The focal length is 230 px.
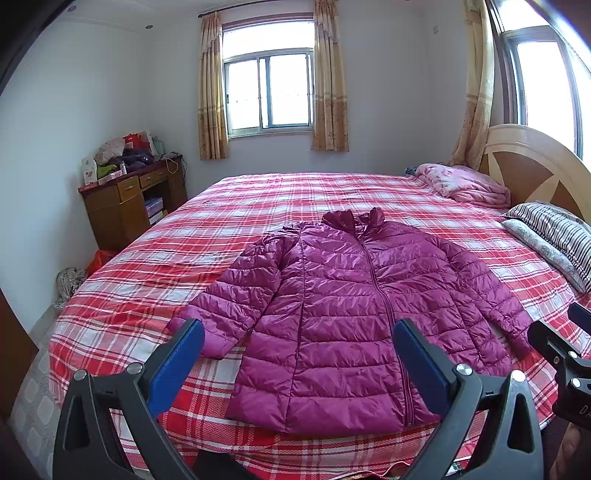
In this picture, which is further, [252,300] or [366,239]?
[366,239]

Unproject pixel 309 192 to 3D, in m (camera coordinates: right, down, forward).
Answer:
(0.056, -0.296, 1.060)

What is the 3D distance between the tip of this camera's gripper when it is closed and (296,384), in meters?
0.190

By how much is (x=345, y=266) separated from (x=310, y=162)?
2016 mm

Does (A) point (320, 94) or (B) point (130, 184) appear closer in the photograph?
(B) point (130, 184)

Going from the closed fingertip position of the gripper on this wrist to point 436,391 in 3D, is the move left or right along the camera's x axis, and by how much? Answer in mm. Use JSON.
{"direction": "right", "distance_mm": 52}

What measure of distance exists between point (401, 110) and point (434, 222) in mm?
1876

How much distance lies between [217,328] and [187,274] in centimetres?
21.8

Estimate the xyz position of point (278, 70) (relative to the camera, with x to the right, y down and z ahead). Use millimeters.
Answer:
(-210, -1954, 1827)

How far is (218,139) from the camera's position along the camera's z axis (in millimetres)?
2055

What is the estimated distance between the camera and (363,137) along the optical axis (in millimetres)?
2049

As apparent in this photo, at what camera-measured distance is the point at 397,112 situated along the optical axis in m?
1.870

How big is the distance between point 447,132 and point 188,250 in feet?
7.726

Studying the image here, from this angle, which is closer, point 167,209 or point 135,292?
point 135,292

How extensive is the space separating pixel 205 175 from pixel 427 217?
2344 millimetres

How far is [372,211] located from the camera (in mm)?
591

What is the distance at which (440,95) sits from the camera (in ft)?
5.014

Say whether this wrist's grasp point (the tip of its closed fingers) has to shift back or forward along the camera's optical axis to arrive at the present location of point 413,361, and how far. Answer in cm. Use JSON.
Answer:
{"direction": "back", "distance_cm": 4.7}

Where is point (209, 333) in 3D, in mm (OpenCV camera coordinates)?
(-140, 126, 325)

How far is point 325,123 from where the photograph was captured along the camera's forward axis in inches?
75.33

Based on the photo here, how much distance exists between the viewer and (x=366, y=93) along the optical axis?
5.930ft

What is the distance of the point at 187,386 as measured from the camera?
0.257 m

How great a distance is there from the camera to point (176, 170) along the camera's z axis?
2.117 metres

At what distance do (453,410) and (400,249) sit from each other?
1.626 ft

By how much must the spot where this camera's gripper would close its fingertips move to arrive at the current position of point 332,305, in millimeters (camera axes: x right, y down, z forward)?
(57, 51, 239)

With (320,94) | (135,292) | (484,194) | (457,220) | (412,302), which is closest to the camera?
(412,302)

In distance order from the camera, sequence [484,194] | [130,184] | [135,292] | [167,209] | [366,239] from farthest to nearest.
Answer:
[167,209]
[130,184]
[484,194]
[366,239]
[135,292]
